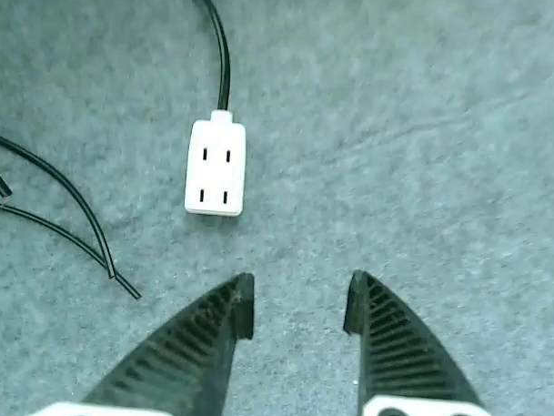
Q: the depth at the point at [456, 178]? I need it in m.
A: The point at [456, 178] sits 0.236m from the camera.
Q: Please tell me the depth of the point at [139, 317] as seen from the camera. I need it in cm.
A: Looking through the camera, the point at [139, 317] is about 23.3cm away.
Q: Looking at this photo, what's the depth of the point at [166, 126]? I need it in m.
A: From where the picture was taken, the point at [166, 126] is about 0.238m away.
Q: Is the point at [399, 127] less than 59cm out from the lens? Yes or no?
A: yes
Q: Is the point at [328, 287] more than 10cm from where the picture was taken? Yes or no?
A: yes
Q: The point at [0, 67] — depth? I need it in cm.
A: In camera coordinates, the point at [0, 67] has a depth of 24.1cm.
